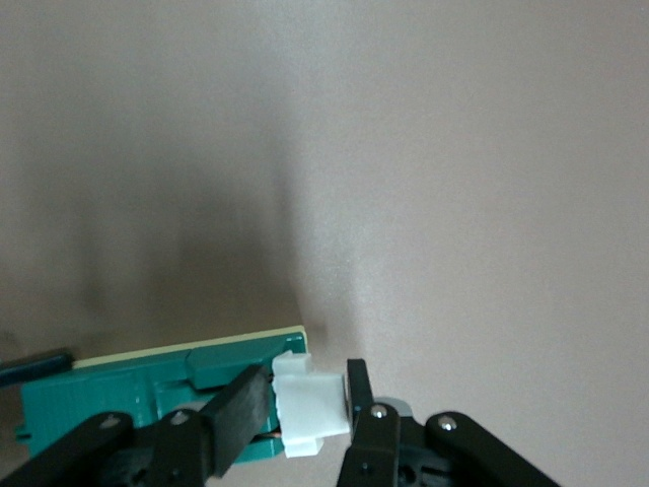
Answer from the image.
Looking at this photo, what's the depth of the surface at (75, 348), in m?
Roughly 0.189 m.
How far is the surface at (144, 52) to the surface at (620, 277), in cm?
About 29.0 cm apart.
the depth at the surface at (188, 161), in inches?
That's 7.8 in.
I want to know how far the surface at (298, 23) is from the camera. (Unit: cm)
20.5 cm.
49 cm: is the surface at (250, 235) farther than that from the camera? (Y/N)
N
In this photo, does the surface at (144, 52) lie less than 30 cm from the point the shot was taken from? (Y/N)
Y
